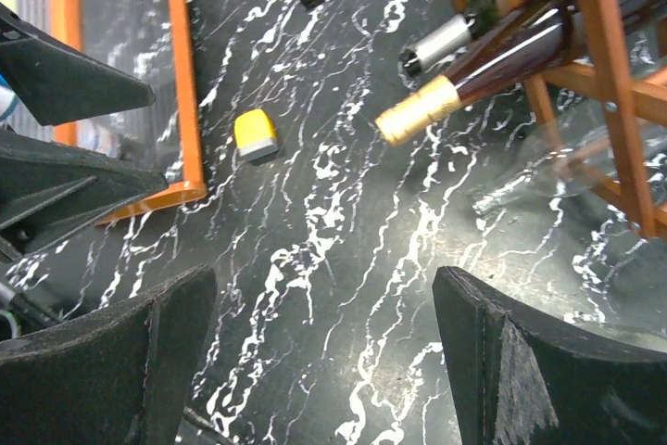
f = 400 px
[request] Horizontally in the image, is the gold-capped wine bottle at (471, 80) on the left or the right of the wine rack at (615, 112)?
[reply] left
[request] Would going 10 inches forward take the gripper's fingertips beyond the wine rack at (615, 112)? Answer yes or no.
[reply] yes
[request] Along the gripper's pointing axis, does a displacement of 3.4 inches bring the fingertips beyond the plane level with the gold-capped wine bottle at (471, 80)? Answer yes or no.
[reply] no
